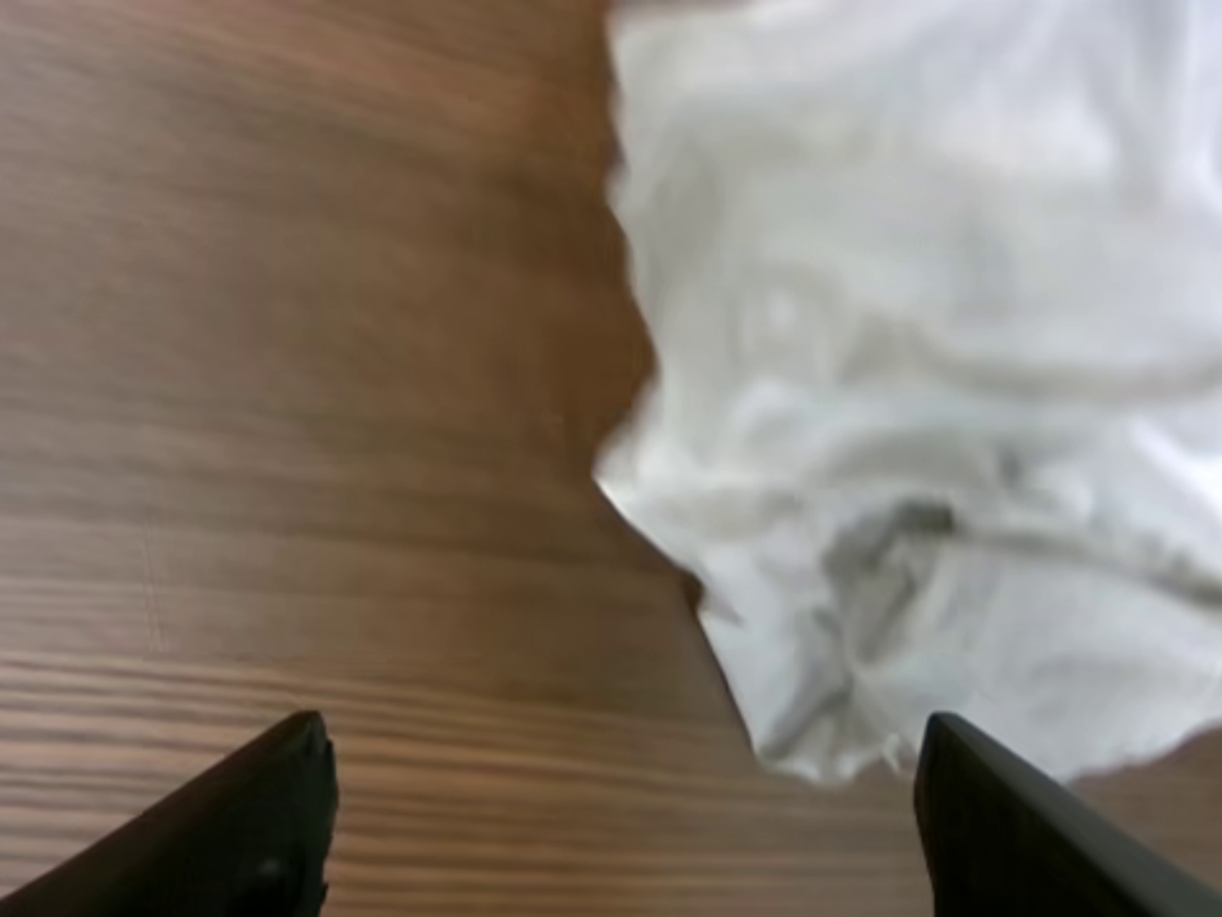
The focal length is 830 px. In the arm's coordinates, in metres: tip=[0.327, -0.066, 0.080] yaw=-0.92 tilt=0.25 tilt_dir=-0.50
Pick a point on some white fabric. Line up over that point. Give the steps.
White fabric: at (1024, 454)
Going straight down, the gripper lands at: (530, 470)
Offset right in the image ≈ 0.126 m
Offset up in the image ≈ -0.005 m
Image right, in the arm's axes = (cos(yaw), sin(yaw)) = (cos(-0.92), sin(-0.92)) = (0.606, -0.796)
Image up, in the arm's axes = (-sin(yaw), cos(yaw)) = (0.796, 0.606)
Move = offset right × image right + offset up × image up = 0.126 × (0.606, -0.796) + (-0.005) × (0.796, 0.606) = (0.072, -0.103) m
New position = tip + move = (0.327, -0.066) + (0.072, -0.103) = (0.399, -0.169) m
Distance to move = √(0.072² + (-0.103)²) = 0.126 m
Already lined up (within 0.02 m)? 0.126 ≥ 0.02, so no
